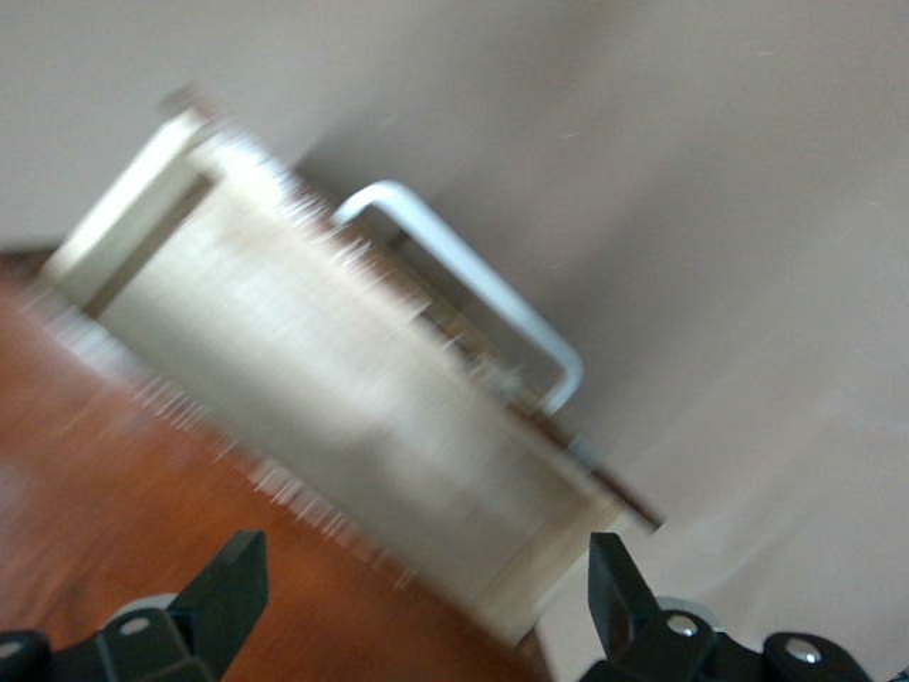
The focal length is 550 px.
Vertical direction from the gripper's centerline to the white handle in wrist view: up
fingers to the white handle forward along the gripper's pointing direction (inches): 6
